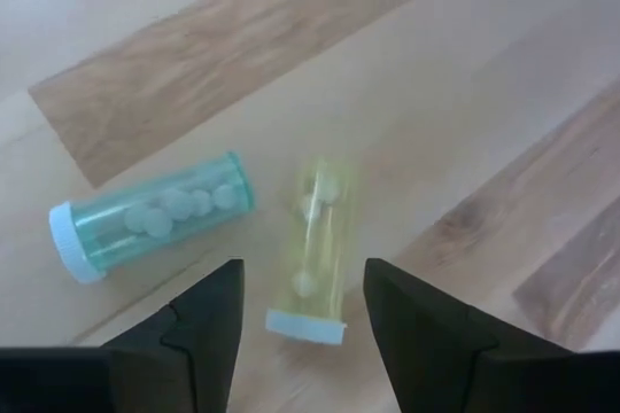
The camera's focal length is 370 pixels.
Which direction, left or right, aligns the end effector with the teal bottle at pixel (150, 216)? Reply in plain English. Left for the teal bottle at pixel (150, 216).
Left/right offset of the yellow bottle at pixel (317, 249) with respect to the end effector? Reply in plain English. 0.3 inches right.
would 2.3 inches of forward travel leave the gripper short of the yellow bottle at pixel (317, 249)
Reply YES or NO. NO
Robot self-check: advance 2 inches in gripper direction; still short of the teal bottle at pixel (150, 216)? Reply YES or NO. NO
